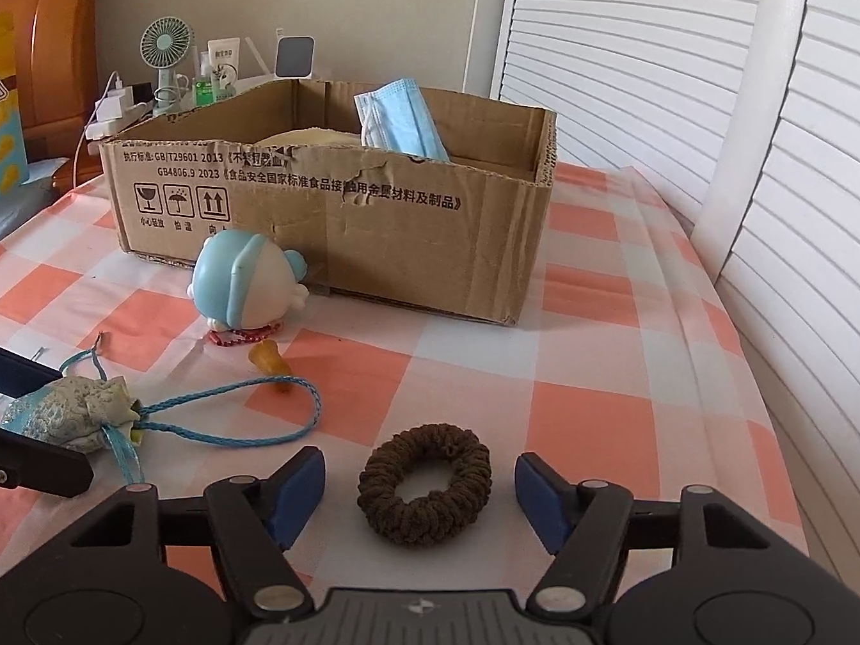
Is the blue face mask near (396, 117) farther from the camera or closer to it than the brown scrunchie? Return JSON.

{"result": "farther"}

Is the 2.5 cm opening of the gripper wide enough for the brown scrunchie? Return JSON.

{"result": false}

What is the camera-frame offset (left/right, up/down, forward/back) of the box near (381, 224) relative to the blue face mask near (396, 117)? Give it in centimetres. Round it. Use signs: + is right and down and forward. Return JSON.

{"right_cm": 0, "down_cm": 11, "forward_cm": -11}

If the robot picked up the box near (381, 224) and carried it over to the brown scrunchie, would it move up or down in the image? Return JSON.

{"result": "down"}

